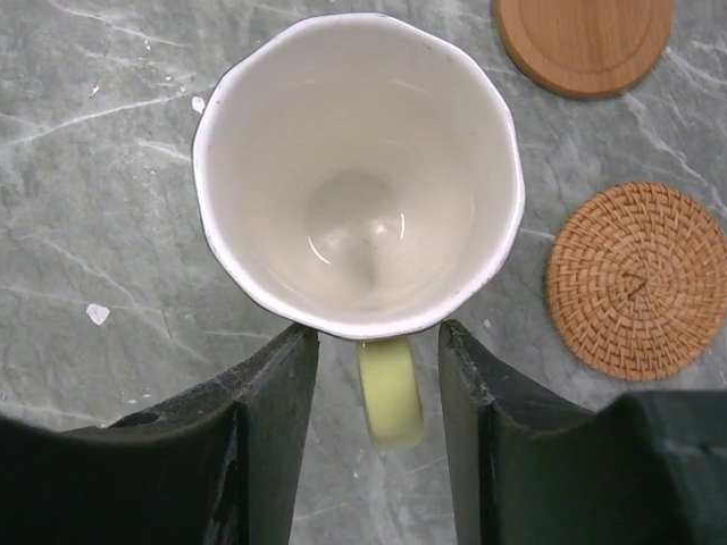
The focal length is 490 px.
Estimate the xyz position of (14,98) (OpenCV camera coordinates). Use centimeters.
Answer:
(-15.8, -7.9, 23.2)

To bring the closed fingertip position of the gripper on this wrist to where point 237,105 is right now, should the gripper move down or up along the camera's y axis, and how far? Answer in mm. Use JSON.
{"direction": "up", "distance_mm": 60}

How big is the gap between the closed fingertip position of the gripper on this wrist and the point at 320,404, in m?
0.099

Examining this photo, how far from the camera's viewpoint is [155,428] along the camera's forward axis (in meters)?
0.069

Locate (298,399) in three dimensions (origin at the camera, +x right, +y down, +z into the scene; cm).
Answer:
(-1.6, 3.1, 12.2)

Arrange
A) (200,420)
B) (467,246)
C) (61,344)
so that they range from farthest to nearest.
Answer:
(61,344) > (467,246) > (200,420)

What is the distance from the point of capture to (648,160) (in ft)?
0.790

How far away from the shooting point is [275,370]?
0.103 m

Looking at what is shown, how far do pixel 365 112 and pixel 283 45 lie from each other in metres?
0.032

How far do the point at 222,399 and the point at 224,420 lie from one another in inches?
0.45

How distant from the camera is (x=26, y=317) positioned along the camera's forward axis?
231 millimetres

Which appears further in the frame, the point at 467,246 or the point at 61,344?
the point at 61,344

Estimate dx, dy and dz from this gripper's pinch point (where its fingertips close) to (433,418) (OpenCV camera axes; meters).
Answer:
(0.029, 0.052, 0.087)

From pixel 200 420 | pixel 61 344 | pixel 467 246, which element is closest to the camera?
pixel 200 420

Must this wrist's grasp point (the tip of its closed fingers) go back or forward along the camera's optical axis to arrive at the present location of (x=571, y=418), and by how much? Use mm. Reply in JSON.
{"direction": "back", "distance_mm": 79}

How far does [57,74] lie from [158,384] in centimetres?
14.9

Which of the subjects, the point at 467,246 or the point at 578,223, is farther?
the point at 578,223

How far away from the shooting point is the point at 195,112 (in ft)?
0.769

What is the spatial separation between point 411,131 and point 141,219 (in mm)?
146

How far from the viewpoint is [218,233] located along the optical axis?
120mm

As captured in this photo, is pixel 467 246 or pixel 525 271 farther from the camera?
pixel 525 271

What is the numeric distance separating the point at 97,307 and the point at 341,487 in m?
0.141

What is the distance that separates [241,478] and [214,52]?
0.212 meters

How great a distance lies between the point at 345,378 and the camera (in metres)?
0.235

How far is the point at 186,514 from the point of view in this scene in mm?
62

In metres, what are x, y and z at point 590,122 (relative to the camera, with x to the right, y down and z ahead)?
(0.114, -0.076, 0.240)

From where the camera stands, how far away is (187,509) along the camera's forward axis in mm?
62
